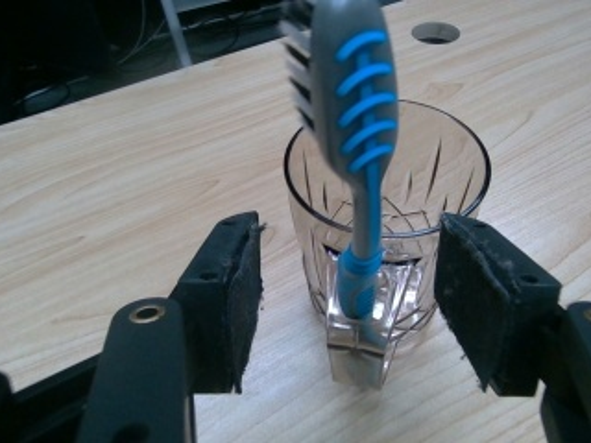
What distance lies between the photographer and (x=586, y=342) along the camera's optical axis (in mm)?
59

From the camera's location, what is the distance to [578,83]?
0.337 metres

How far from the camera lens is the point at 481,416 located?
182 mm

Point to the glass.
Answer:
(399,229)

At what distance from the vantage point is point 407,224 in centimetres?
23.0

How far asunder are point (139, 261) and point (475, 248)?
22.2 cm

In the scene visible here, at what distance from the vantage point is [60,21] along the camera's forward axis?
140.8 centimetres

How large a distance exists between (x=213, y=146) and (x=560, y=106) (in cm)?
28.6

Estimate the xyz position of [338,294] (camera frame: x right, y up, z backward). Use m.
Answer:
(0.013, -0.022, -0.121)

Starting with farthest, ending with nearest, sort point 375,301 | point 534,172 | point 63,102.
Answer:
1. point 63,102
2. point 534,172
3. point 375,301

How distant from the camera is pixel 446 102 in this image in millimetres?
335

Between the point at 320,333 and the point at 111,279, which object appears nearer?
the point at 320,333

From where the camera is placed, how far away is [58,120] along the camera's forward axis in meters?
0.366

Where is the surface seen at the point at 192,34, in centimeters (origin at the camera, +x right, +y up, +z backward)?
(-48.2, 88.4, -190.3)

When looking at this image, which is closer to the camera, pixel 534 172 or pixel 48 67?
pixel 534 172

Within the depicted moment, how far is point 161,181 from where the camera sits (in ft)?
0.994

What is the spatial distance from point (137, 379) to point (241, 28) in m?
2.092

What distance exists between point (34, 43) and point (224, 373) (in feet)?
6.220
